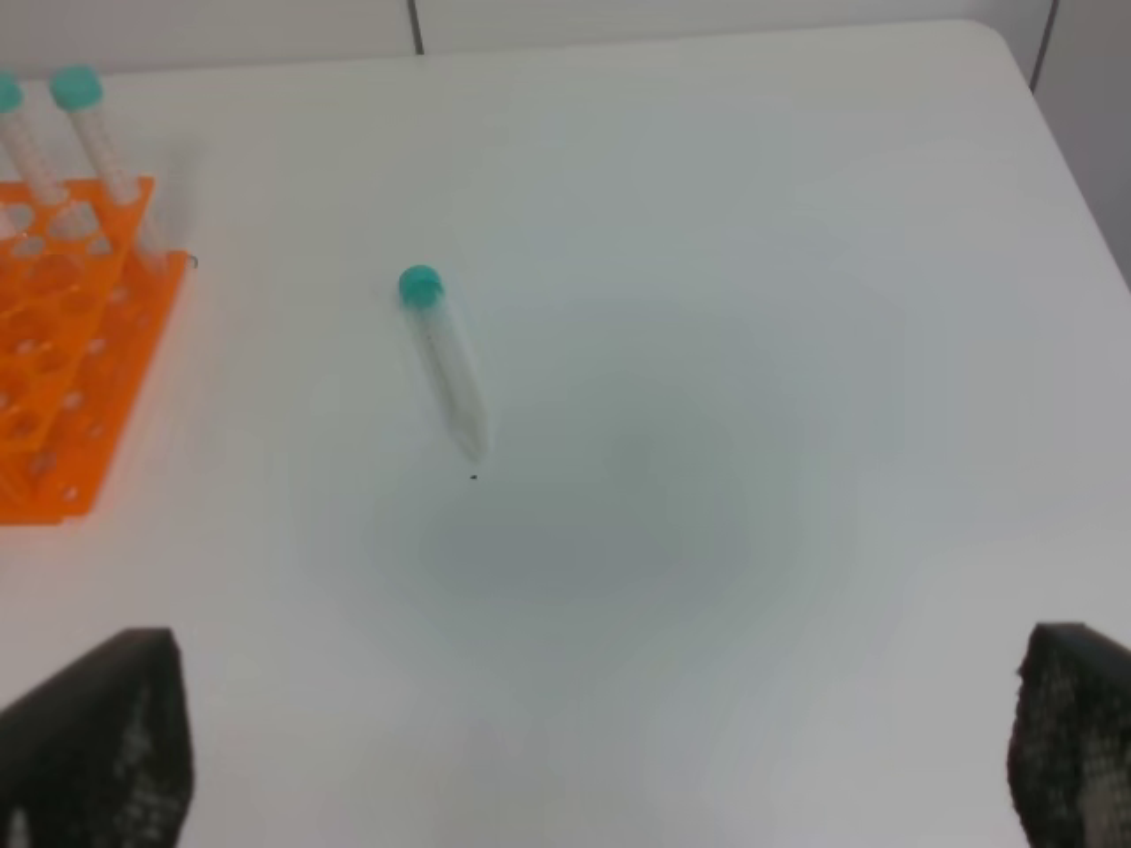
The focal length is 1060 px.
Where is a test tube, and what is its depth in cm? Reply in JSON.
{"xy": [442, 363], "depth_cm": 51.0}
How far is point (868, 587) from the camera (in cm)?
41.6
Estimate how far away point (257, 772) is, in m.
0.385
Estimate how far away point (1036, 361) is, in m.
0.485
